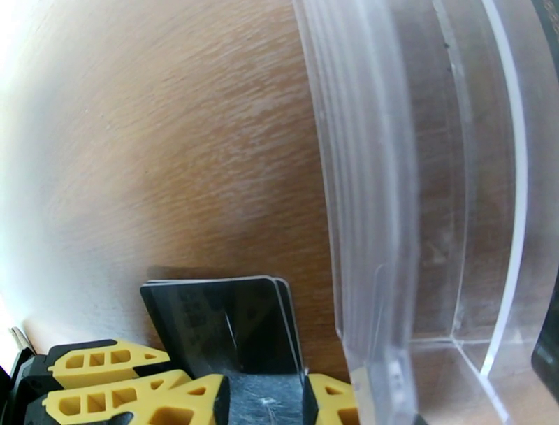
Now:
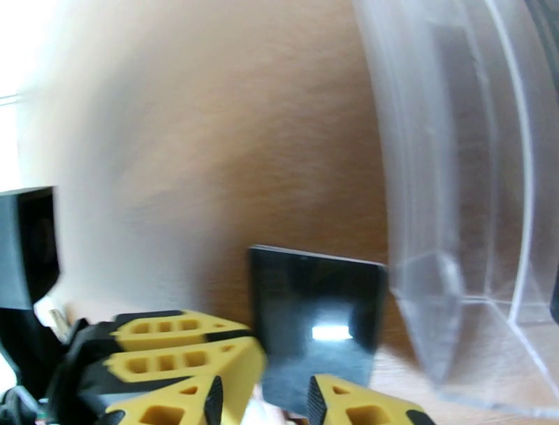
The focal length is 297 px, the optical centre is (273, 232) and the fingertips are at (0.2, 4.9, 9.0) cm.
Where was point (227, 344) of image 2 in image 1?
[156, 379]
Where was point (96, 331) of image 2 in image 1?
[32, 367]
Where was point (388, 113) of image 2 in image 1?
[327, 117]
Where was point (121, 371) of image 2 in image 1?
[56, 412]
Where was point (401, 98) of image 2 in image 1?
[343, 97]
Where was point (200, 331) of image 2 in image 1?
[130, 364]
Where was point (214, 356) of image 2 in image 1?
[143, 393]
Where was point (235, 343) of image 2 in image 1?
[164, 378]
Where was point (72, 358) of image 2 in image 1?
[14, 397]
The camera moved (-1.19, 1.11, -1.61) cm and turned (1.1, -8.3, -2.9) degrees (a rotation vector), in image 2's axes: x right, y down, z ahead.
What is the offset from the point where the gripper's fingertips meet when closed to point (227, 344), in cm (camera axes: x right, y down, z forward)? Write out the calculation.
In image 1: (156, 379)
Lens distortion: too large to triangulate
Depth by eye ≈ 10.9 cm
Right of the camera ≈ -1.8 cm
Down from the camera ≈ 4.4 cm
Offset = (right, down, depth) − fingertips = (-1.8, 4.4, 10.9) − (0.2, 4.9, 9.0) = (-2.0, -0.5, 1.9) cm
Between the fingers? no
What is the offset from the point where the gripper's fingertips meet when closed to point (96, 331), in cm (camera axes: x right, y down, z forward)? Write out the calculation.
In image 1: (32, 367)
Lens distortion: too large to triangulate
Depth by eye ≈ 11.0 cm
Right of the camera ≈ -8.0 cm
Down from the camera ≈ 4.5 cm
Offset = (right, down, depth) − fingertips = (-8.0, 4.5, 11.0) − (0.2, 4.9, 9.0) = (-8.2, -0.4, 2.0) cm
Between the fingers? no
